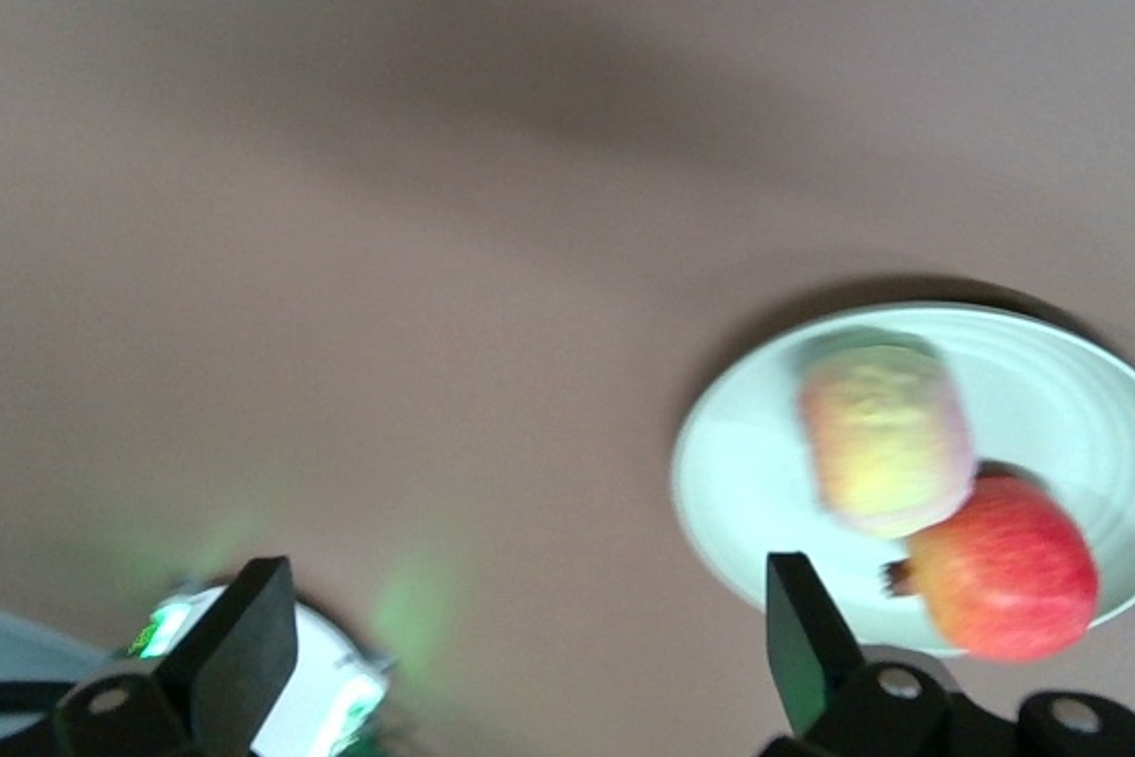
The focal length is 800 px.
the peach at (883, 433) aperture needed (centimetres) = 6.1
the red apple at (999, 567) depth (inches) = 13.2
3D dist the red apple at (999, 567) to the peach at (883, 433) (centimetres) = 8.9
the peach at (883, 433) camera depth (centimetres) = 31.0
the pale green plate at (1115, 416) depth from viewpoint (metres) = 0.347
